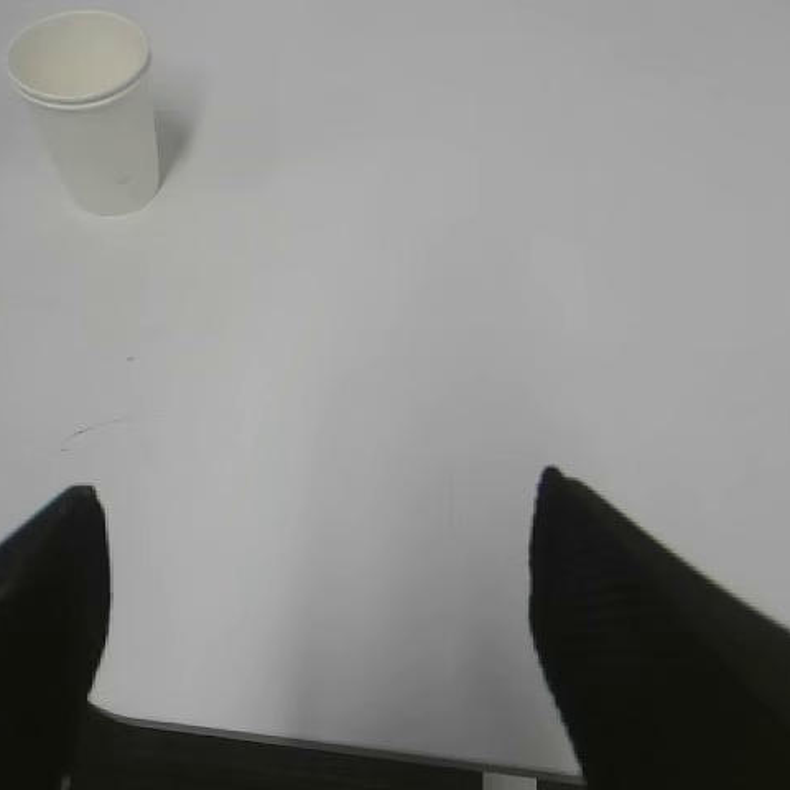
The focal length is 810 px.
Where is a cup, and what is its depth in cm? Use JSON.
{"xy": [89, 111], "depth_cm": 40.0}
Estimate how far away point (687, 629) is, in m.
0.08
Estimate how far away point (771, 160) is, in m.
0.49
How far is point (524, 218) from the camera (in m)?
0.46
